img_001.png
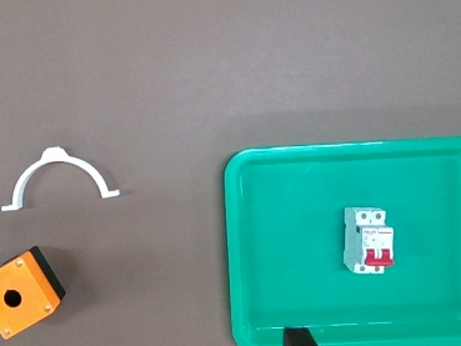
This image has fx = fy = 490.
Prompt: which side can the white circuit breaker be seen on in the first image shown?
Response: right

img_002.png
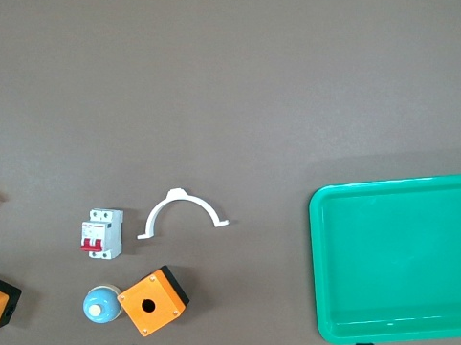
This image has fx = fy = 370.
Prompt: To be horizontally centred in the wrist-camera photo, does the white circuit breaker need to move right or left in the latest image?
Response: right

